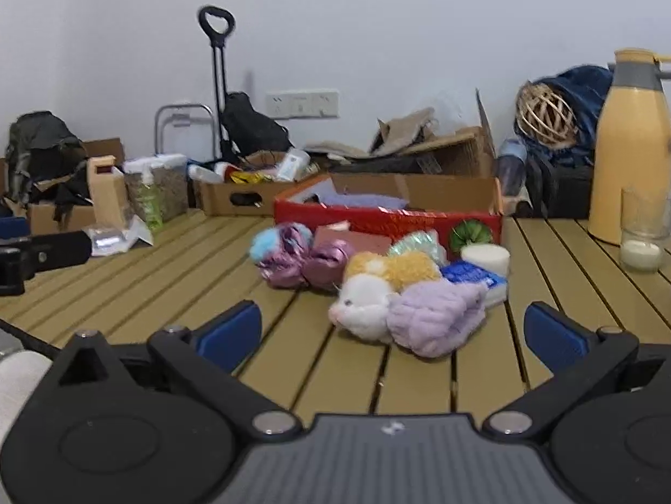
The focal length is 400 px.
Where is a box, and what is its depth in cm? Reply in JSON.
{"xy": [442, 201], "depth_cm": 74.4}
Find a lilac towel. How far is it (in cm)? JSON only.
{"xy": [433, 316], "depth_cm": 32.5}
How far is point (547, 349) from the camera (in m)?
0.114
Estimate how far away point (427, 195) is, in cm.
74.8
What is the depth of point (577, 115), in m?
1.008
